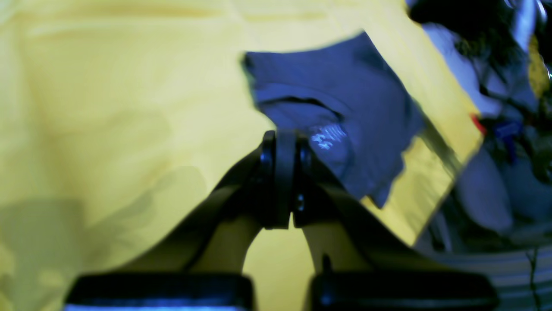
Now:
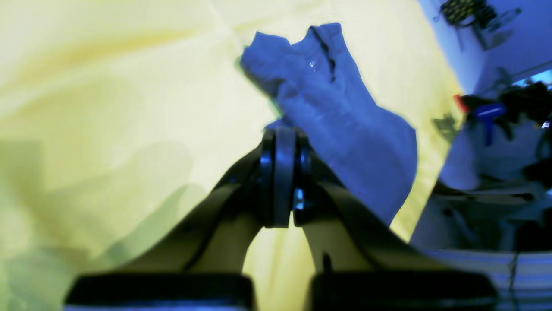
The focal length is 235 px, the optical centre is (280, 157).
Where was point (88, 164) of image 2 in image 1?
[72, 90]
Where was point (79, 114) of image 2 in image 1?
[74, 53]
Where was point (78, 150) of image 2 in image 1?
[66, 79]
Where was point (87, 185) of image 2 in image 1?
[67, 107]
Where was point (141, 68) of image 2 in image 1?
[136, 29]
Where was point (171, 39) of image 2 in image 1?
[166, 13]
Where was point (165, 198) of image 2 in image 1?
[139, 132]
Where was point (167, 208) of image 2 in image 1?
[140, 142]
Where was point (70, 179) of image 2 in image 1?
[54, 100]
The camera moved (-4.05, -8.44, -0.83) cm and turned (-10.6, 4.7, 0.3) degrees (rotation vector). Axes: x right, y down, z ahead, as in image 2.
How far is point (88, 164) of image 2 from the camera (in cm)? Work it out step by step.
Same point in image 1: (72, 90)
Lens distortion: small
Without the rotation = (72, 90) rotated by (10.6, -4.7, -0.3) degrees = (15, 33)
Disparity in y = 33 - 164 = -131 px
Pixels from centre = 33 - 157 = -124 px
Depth = (focal length × move down - pixels from centre × move ahead) / disparity = (235 × (-8.44) - (-124) × (-0.83)) / (-131) = (-1983.4 - 102.92) / (-131) = -2086.32 / (-131) = 15.9 cm
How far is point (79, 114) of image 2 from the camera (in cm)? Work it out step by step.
Same point in image 1: (74, 53)
Lens distortion: small
Without the rotation = (74, 53) rotated by (10.6, -4.7, -0.3) degrees = (9, -16)
Disparity in y = -16 - 114 = -130 px
Pixels from centre = -16 - 157 = -173 px
Depth = (focal length × move down - pixels from centre × move ahead) / disparity = (235 × (-8.44) - (-173) × (-0.83)) / (-130) = (-1983.4 - 143.59) / (-130) = -2126.99 / (-130) = 16.4 cm
